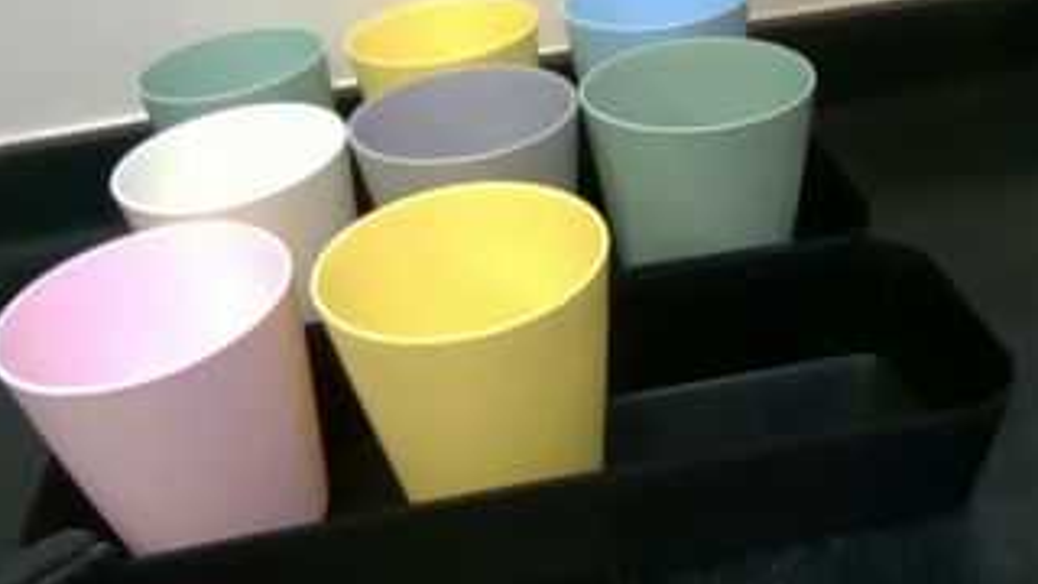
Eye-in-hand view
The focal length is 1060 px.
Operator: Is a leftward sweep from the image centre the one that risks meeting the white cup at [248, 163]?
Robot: yes
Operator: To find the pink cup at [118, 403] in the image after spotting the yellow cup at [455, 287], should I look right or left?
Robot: left
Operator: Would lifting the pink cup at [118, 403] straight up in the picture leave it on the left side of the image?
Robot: yes
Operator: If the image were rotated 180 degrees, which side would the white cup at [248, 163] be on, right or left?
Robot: right
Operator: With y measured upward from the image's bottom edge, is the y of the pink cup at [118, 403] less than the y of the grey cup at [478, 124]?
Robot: yes
